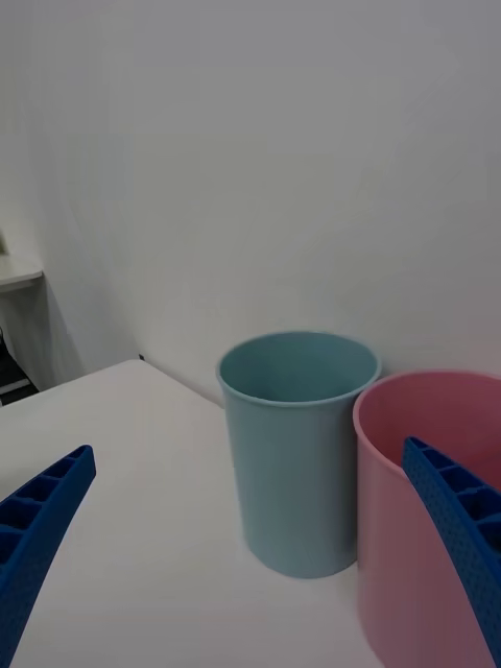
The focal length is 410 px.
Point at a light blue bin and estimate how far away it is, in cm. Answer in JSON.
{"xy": [297, 450], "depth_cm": 36.3}
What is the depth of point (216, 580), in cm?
43.9
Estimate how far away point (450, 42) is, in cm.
31.1
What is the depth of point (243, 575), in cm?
44.2
